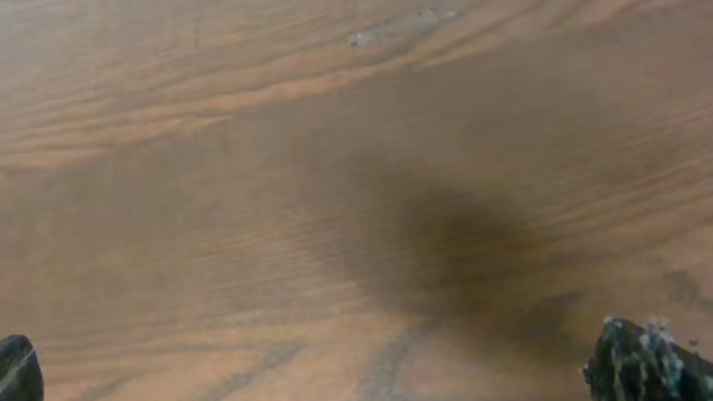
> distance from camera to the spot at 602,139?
Approx. 0.356 m.
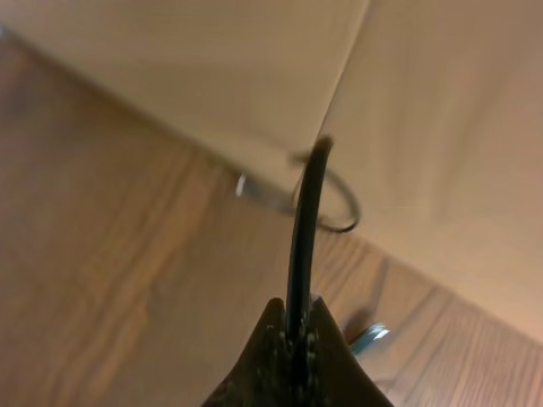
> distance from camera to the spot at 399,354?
Approx. 0.367 m.
